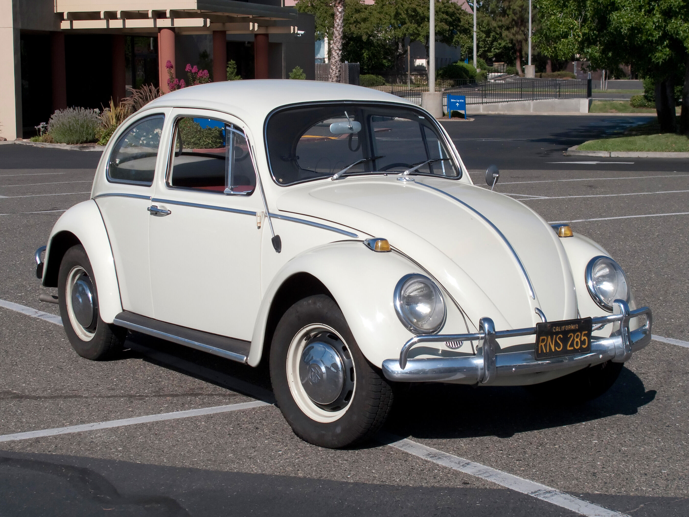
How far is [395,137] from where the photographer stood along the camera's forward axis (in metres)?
5.73

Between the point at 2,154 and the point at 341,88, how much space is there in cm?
2008

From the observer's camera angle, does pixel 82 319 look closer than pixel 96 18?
Yes

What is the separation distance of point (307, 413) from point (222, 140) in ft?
6.29

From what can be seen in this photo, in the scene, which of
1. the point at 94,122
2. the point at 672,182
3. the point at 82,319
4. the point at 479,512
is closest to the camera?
the point at 479,512

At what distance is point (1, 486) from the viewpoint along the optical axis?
3.91 meters

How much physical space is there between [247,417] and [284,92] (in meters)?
1.96

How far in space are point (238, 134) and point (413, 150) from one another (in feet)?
3.99

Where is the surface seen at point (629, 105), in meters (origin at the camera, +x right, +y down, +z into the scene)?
(14.36, -7.70, 43.16)

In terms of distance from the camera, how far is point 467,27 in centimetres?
7044

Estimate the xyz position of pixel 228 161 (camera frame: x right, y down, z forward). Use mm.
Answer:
(-692, -581, 5133)

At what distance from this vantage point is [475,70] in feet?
221

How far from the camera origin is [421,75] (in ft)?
218

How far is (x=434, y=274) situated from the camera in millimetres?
4188

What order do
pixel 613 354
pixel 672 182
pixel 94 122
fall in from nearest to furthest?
pixel 613 354, pixel 672 182, pixel 94 122

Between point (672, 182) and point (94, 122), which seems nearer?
point (672, 182)

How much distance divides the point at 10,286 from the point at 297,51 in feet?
110

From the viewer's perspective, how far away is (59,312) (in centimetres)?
685

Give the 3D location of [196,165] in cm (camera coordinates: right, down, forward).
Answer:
(-94, -59, 543)

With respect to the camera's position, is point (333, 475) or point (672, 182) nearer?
point (333, 475)

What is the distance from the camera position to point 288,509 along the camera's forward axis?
12.0 feet

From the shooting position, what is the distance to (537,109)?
4347 centimetres

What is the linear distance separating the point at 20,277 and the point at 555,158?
51.5ft
